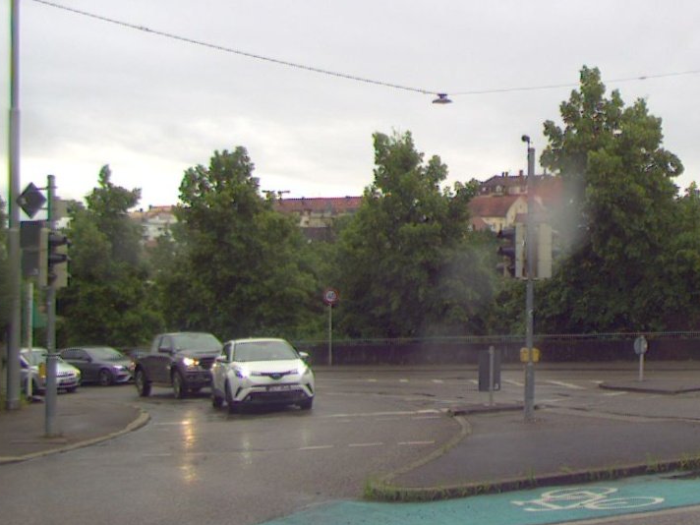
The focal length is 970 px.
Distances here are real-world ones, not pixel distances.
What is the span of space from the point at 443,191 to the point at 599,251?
8017 millimetres

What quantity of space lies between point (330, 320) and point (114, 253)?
1488 centimetres

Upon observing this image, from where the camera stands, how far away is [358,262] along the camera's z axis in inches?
1588

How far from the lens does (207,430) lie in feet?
49.4

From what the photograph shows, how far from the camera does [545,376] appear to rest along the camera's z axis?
24566 millimetres

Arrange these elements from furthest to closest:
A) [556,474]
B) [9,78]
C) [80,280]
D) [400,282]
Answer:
[80,280]
[400,282]
[9,78]
[556,474]

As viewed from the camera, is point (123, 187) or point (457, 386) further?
point (123, 187)

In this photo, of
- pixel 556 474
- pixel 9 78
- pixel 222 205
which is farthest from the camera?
pixel 222 205

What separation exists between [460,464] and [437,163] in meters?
32.8

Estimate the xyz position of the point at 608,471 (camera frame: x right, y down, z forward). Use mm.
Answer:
(2491, 1930, 9014)

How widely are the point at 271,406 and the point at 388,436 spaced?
7.21 meters

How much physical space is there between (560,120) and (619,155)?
3012mm

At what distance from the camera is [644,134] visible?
34.0 meters

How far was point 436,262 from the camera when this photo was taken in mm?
39642

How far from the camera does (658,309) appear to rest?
32.7 meters

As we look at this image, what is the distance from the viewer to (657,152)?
3356 centimetres

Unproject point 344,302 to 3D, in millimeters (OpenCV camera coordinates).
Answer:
(-124, 1710, 43157)

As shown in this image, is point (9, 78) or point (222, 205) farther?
point (222, 205)

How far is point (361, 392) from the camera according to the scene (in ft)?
72.2

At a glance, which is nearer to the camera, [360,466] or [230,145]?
[360,466]

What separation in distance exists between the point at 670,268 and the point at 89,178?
31.3 metres

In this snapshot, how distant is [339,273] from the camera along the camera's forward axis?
41368 mm

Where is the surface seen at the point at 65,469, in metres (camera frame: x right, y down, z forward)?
(-3.05, 2.18, 10.99)
